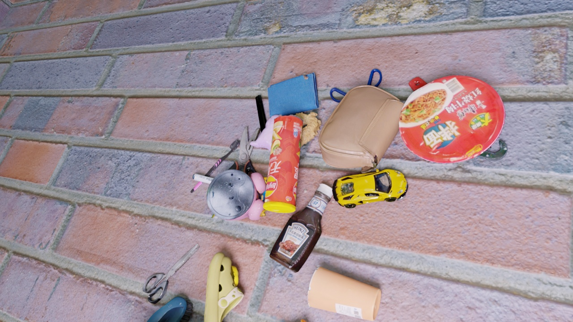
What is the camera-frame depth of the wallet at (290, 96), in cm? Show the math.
Edges: (268, 101), (317, 90)
True size across the view ≈ 13.0 cm
Size in the image = √((317 − 268)² + (101 − 90)²) = 50 px
Focal length ≈ 410 px
Depth = focal length × true size / size in the image = 410 × 13.0 / 50 = 106.6 cm
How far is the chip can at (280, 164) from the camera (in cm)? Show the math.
Edges: (287, 115), (278, 212)
True size across the view ≈ 21.9 cm
Size in the image = √((287 − 278)² + (212 − 115)²) = 97 px
Depth = focal length × true size / size in the image = 410 × 21.9 / 97 = 92.6 cm
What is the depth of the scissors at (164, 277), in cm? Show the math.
Edges: (195, 244), (152, 303)
True size across the view ≈ 17.8 cm
Size in the image = √((195 − 152)² + (303 − 244)²) = 73 px
Depth = focal length × true size / size in the image = 410 × 17.8 / 73 = 100.0 cm
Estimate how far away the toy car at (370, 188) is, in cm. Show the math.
Edges: (333, 195), (407, 183)
True size across the view ≈ 15.9 cm
Size in the image = √((407 − 333)² + (195 − 183)²) = 75 px
Depth = focal length × true size / size in the image = 410 × 15.9 / 75 = 86.9 cm
